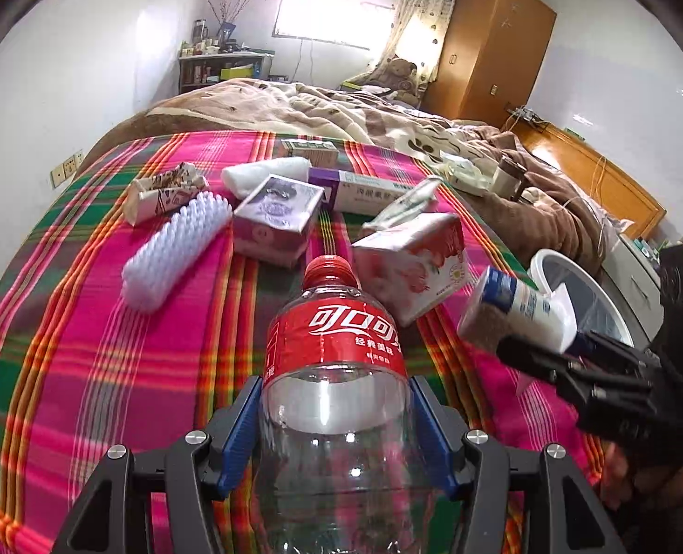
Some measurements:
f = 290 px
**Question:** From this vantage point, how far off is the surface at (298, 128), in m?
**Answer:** 0.672 meters.

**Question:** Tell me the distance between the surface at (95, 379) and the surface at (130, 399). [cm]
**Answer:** 2.9 centimeters.

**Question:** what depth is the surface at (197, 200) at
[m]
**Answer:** 0.196 meters.

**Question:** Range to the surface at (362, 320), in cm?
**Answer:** 10.1 centimeters.

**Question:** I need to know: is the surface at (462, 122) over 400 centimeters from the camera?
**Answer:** Nope.

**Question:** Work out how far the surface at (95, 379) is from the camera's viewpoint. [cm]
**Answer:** 10.8 centimeters.

